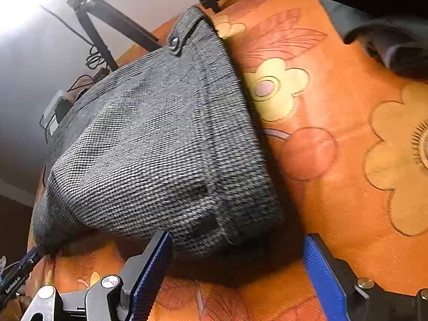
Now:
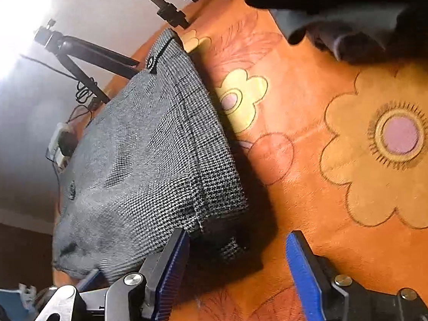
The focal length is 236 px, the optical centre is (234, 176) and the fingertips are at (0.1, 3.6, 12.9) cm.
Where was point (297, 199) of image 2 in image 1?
[336, 200]
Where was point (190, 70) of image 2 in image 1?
[220, 55]
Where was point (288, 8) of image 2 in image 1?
[352, 6]
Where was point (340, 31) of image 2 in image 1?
[396, 40]
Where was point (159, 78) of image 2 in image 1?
[184, 60]
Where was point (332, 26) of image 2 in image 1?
[389, 34]
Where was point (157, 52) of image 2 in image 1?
[184, 32]
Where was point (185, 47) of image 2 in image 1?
[216, 30]
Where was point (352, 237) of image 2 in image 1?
[391, 244]
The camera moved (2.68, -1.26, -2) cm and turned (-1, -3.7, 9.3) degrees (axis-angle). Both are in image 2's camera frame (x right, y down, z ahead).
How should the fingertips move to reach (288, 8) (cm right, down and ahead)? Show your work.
In image 1: (352, 6)
Lens distortion: too large to triangulate
Depth ≈ 11.3 cm
Right of the camera ≈ 3.3 cm
Down from the camera ≈ -10.2 cm
Offset = (right, down, depth) - fingertips = (3.3, -10.2, 11.3) - (0.1, 3.6, 12.9) = (3.2, -13.8, -1.6) cm
Is that point where the fingertips would close? no
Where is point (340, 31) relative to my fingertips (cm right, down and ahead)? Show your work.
In image 1: (396, 40)
Lens distortion: too large to triangulate
Depth ≈ 11.2 cm
Right of the camera ≈ 6.4 cm
Down from the camera ≈ -8.8 cm
Offset = (right, down, depth) - fingertips = (6.4, -8.8, 11.2) - (0.1, 3.6, 12.9) = (6.3, -12.4, -1.7) cm
Is that point where the fingertips would close? no
